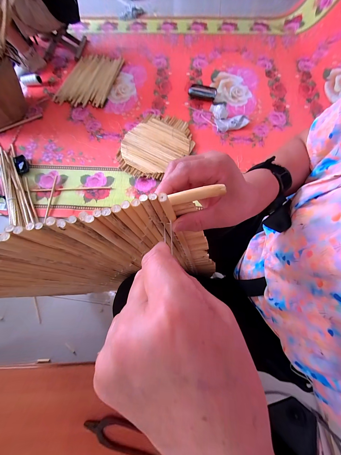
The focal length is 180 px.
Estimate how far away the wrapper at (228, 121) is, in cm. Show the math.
Opposite edges: (213, 119), (249, 119)
Actual span ≈ 19.2 cm
Span in the image = 249 − 213 = 36 px
Distance = focal length × actual span / span in the image = 180 × 19.2 / 36 = 96.0 cm
